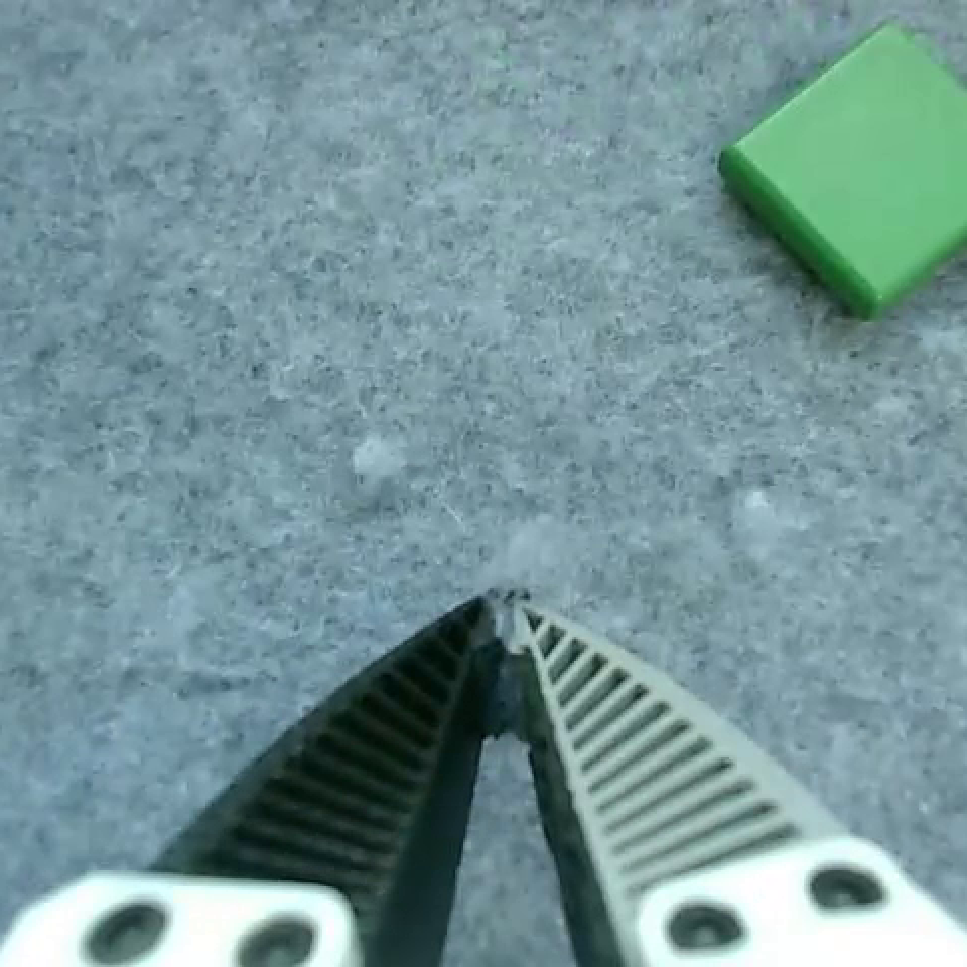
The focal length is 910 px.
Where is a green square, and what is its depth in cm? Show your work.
Location: (883, 166)
Opposite edges: (791, 253), (959, 85)
Span in pixels = sqrt((959 - 791)^2 + (253 - 85)^2) = 238 px
Real span ≈ 3.6 cm
Depth = focal length * real span / span in pixels = 910 * 3.6 / 238 = 13.8 cm
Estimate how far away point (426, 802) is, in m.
0.09
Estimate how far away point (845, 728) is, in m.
0.13
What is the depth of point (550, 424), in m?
0.15
